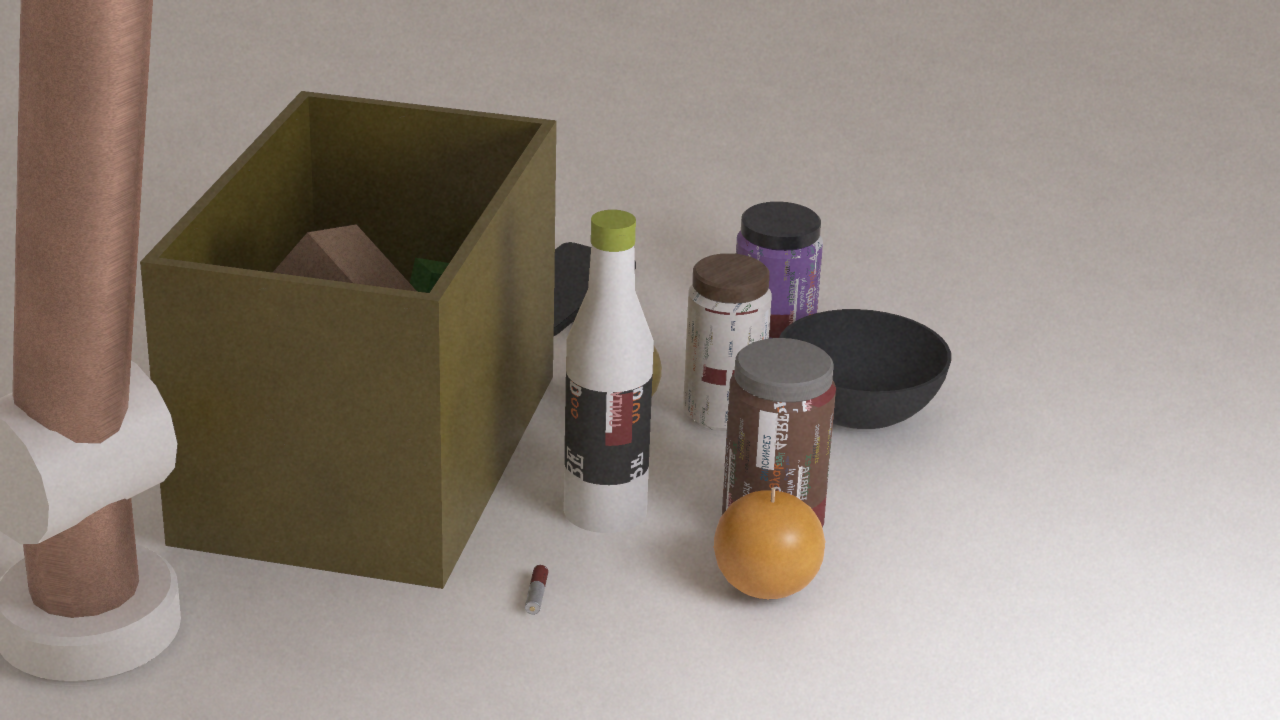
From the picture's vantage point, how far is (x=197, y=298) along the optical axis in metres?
1.417

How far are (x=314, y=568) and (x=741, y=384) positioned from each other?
1.042 ft

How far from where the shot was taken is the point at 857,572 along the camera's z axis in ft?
4.983

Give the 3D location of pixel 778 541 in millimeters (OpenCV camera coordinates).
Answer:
(91, 120, 1447)

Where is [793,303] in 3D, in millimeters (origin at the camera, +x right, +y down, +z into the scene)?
(124, -46, 1776)

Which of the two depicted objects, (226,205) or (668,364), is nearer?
(226,205)

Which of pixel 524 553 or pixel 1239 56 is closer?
pixel 524 553

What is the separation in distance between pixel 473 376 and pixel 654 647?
22.2 cm

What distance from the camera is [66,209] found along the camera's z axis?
1.220m

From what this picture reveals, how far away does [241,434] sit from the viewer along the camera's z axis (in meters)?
1.461

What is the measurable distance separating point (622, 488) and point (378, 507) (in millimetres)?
177

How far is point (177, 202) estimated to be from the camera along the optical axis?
2.000m

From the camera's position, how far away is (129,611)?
1.394m

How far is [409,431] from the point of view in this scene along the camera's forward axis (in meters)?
1.431

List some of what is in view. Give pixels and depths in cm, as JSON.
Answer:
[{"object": "jar", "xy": [721, 330], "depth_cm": 163.0}]

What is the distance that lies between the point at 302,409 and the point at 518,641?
8.18 inches

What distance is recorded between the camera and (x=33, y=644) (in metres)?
1.371
